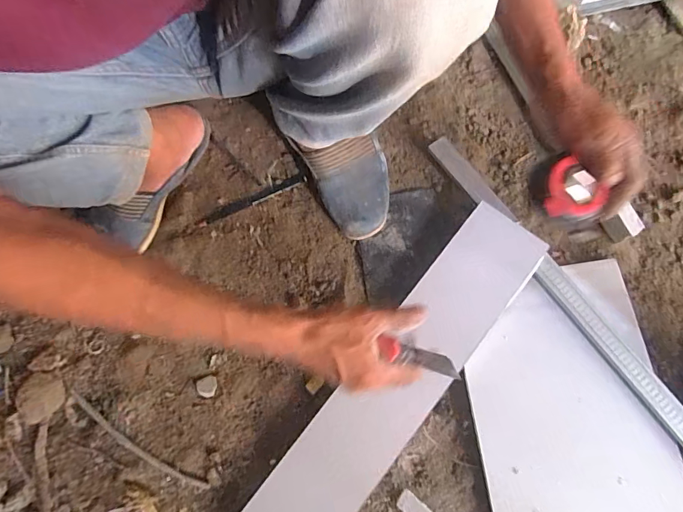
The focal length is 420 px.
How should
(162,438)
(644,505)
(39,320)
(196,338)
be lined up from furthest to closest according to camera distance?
(39,320)
(162,438)
(644,505)
(196,338)

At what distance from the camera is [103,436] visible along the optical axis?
0.56 meters

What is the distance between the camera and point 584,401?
481mm

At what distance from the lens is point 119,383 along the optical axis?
57.6 centimetres

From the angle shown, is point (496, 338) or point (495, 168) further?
point (495, 168)

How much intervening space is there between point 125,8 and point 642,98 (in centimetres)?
66.5

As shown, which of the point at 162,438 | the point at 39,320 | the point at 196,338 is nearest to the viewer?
the point at 196,338

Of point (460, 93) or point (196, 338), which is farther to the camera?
point (460, 93)

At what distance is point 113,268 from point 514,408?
1.432ft

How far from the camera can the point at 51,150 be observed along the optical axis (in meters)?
0.42

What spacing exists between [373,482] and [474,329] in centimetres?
20.3

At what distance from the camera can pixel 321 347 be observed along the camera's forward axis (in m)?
0.35

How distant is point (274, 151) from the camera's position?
0.61 metres

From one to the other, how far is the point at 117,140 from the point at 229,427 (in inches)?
14.11

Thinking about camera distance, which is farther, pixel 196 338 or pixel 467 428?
pixel 467 428

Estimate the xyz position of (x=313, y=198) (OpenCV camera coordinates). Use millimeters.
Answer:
(-37, -84, 595)

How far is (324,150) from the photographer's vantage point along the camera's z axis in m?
0.55

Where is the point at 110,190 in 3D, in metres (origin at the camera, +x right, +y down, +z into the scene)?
(-0.260, -0.077, 0.499)

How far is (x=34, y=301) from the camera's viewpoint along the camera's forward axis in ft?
0.97

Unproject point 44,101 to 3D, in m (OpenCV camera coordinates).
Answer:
(-0.257, -0.137, 0.382)

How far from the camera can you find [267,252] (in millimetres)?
587

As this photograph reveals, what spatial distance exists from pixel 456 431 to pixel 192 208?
45.1 centimetres

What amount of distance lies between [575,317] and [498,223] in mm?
144
